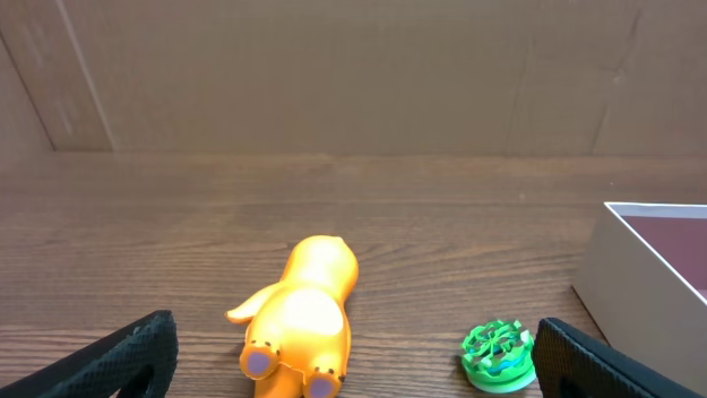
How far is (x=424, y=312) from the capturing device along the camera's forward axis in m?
0.318

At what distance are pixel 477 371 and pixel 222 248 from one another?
0.921ft

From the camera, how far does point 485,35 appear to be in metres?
0.519

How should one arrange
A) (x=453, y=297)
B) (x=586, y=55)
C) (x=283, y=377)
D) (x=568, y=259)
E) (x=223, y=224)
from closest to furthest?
(x=283, y=377) < (x=453, y=297) < (x=568, y=259) < (x=223, y=224) < (x=586, y=55)

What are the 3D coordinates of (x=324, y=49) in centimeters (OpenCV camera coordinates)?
(-4.3, -21.8, 53.5)

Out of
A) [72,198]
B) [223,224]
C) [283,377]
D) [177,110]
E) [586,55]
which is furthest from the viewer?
[177,110]

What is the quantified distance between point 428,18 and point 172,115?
16.61 inches

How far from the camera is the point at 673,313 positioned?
0.224 meters

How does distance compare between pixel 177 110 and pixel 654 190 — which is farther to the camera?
pixel 177 110

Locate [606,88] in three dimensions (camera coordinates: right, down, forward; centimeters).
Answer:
(38.8, -16.9, 55.2)

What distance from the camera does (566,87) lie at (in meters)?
0.553

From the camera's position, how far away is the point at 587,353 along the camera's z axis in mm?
73

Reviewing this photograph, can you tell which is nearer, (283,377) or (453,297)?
(283,377)

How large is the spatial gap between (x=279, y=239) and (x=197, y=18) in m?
0.348

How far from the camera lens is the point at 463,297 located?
1.091 ft

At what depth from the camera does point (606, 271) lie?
292 mm

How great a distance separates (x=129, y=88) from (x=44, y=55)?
12.7 cm

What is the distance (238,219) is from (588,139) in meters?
0.560

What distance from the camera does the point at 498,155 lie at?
24.02 inches

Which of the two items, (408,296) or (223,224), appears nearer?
(408,296)

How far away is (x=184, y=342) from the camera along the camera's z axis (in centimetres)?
29.3

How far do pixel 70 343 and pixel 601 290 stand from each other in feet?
1.423

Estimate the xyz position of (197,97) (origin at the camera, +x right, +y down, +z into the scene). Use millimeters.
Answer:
(-245, -159, 578)
